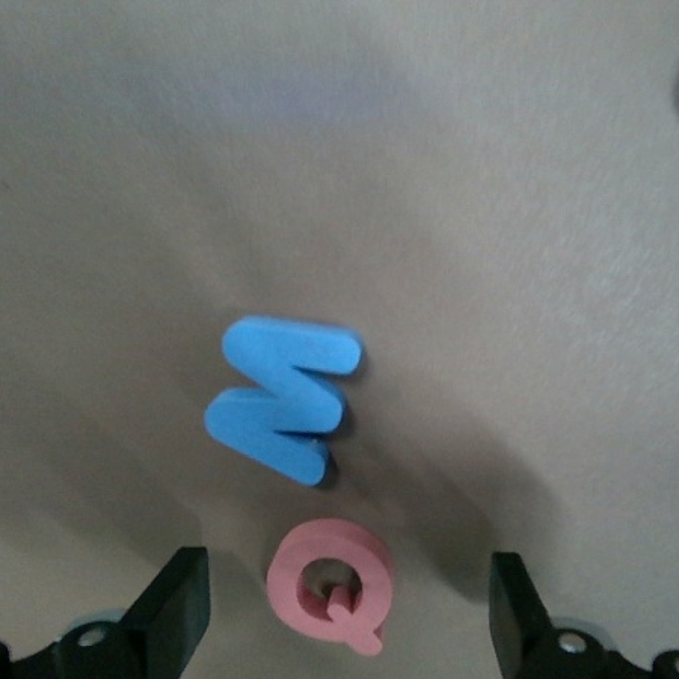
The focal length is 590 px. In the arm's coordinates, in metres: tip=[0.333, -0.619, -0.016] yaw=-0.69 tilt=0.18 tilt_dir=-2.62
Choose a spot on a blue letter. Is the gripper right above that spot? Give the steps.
Blue letter: pixel (272, 423)
Where the gripper would land: (349, 589)
Error right in the picture ~ -0.014 m
Error up in the picture ~ 0.055 m
Picture right, in the arm's axes = (cos(yaw), sin(yaw)) = (cos(-0.69), sin(-0.69)) = (0.771, -0.637)
Picture up, in the arm's axes = (-sin(yaw), cos(yaw)) = (0.637, 0.771)
Move = error right * picture right + error up * picture up = -0.014 * (0.771, -0.637) + 0.055 * (0.637, 0.771) = (0.024, 0.051) m
Target = tip + move = (0.333, -0.619) + (0.024, 0.051) = (0.357, -0.568) m
Distance to move = sqrt(0.024**2 + 0.051**2) = 0.056 m
Lined up (within 0.02 m)? 0.056 >= 0.02, so no
